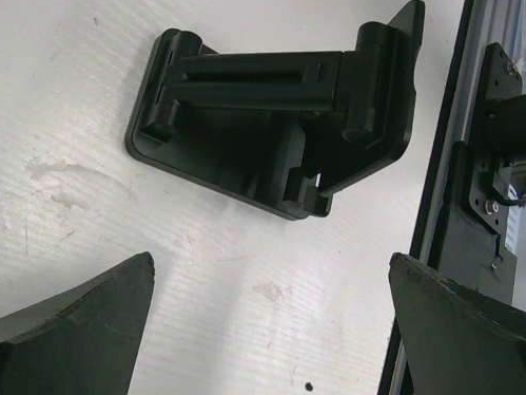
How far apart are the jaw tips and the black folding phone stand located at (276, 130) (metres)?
0.108 m from the fingertips.
